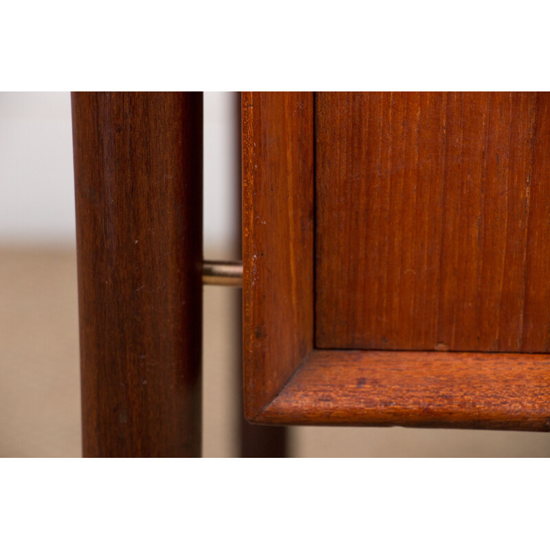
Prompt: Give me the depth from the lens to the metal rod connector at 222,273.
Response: Estimated at 29.2 cm.

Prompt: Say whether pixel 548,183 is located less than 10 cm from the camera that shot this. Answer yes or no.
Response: no

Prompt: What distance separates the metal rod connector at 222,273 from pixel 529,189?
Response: Around 9.9 cm.

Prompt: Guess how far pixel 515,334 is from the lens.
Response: Maybe 26.5 cm.

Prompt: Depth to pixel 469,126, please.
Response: That's 25.7 cm.

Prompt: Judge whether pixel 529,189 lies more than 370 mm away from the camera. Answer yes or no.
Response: no

